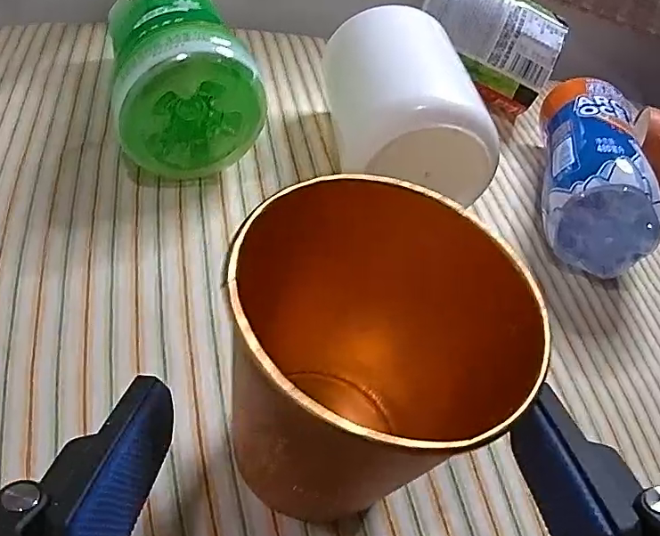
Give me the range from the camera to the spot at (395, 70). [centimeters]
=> The spot at (395, 70) sits about 22.8 centimeters away.
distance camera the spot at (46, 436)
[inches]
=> The camera is 6.0 inches from the spot at (46, 436).
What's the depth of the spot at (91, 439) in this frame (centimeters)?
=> The camera is 9.0 centimeters from the spot at (91, 439).
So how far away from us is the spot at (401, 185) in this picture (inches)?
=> I'd say 5.5 inches.
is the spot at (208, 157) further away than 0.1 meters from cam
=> Yes
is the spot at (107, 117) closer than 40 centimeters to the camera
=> Yes
